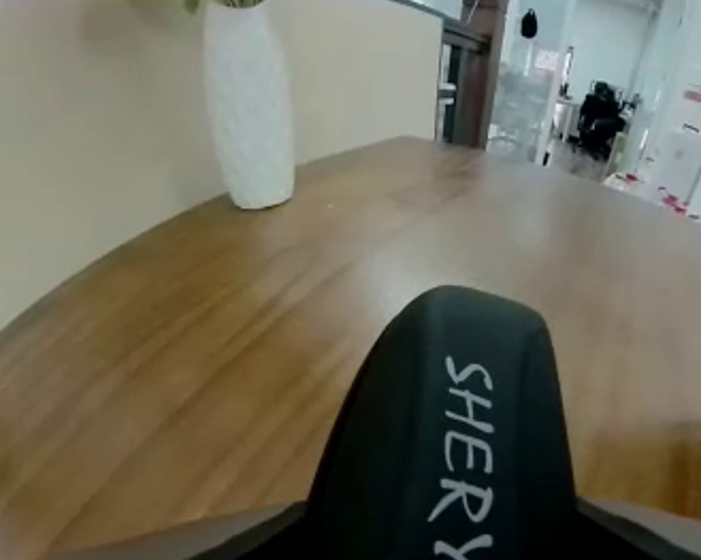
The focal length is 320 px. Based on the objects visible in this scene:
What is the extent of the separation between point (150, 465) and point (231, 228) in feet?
0.694

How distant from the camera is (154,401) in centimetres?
14.7

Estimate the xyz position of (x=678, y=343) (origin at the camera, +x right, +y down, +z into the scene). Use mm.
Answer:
(205, 32, 134)

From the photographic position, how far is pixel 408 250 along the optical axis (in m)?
0.237

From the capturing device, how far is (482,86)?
1154 mm

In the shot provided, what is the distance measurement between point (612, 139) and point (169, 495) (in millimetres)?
4428

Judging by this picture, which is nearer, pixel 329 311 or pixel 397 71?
pixel 329 311

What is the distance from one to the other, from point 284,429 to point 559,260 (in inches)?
8.84

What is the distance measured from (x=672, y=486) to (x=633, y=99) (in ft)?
14.457

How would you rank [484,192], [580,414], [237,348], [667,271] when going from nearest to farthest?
[580,414]
[237,348]
[667,271]
[484,192]

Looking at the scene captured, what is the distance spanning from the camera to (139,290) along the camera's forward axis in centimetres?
23.0

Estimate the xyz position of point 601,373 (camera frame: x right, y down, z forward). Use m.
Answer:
(0.128, 0.045, 0.127)

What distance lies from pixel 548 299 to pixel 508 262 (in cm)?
4.6

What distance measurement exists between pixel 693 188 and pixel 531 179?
5.714 ft

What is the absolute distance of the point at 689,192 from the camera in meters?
1.145

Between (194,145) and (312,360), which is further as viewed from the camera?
(194,145)

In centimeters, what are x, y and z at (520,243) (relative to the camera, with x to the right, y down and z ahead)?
(13.6, -3.4, 24.0)

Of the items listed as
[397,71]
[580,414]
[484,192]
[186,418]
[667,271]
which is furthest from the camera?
[397,71]

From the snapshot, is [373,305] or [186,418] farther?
[373,305]

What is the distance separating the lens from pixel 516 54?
2433mm

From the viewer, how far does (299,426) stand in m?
0.127

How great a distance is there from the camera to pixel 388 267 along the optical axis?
0.721 ft

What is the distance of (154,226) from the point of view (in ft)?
1.071
